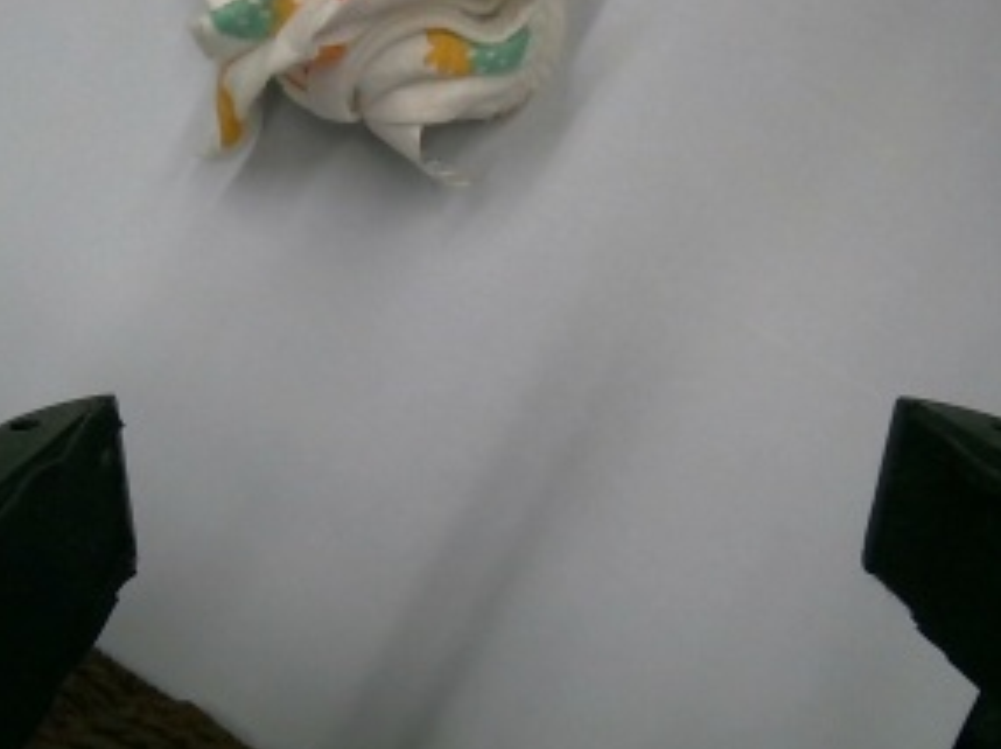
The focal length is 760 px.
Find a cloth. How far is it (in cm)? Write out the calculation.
Position in the image: (407, 61)
Edges: (218, 85), (537, 85)
Size in the image = 537 - 218 = 319 px
Actual size ≈ 7.9 cm
Distance from the camera = focal length * actual size / size in the image = 760 * 7.9 / 319 = 18.8 cm
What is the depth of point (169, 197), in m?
0.212
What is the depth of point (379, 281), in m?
0.207
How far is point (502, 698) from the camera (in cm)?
18.9
